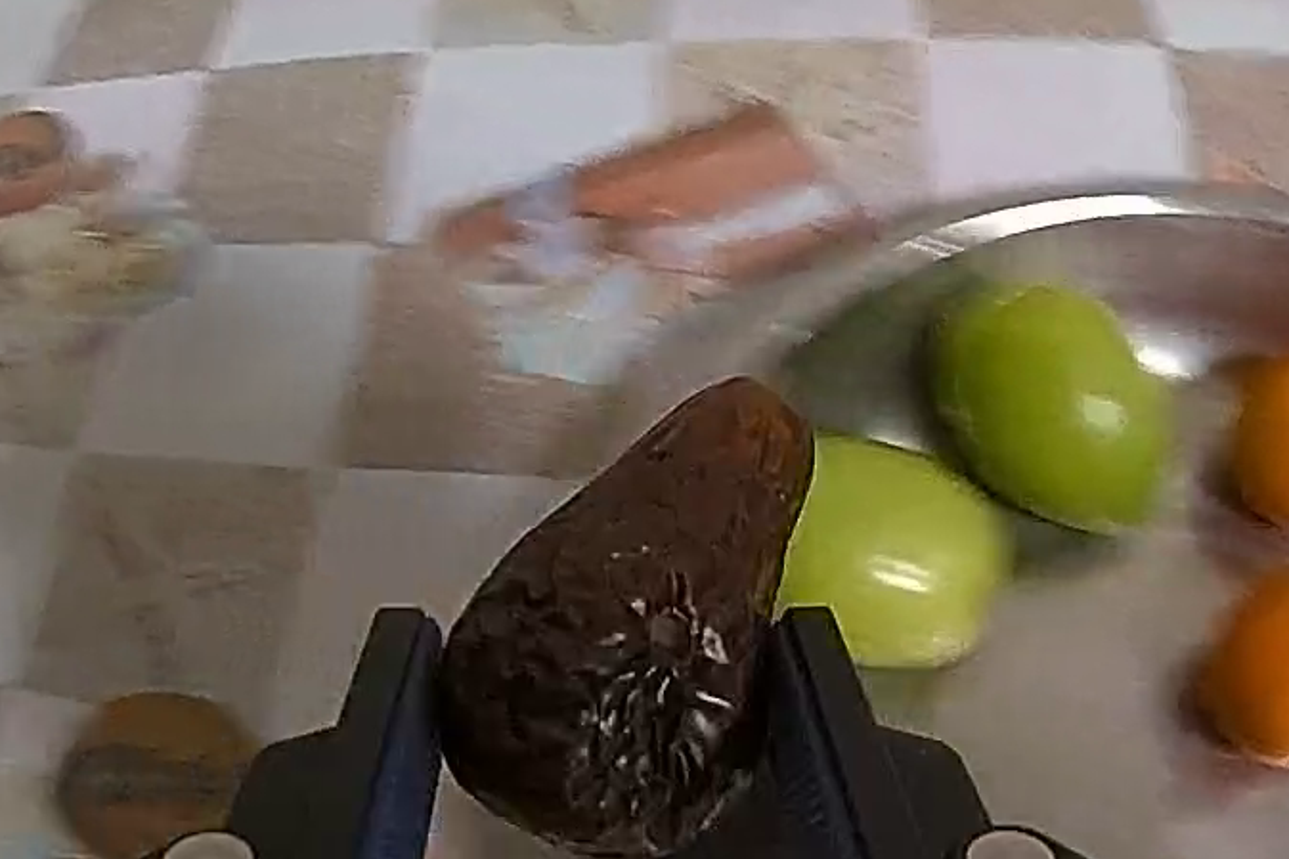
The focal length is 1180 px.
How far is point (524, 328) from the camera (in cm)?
26.3
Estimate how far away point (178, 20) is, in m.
0.34
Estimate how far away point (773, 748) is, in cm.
10.9
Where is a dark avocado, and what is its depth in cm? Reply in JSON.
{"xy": [601, 714], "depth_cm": 10.6}
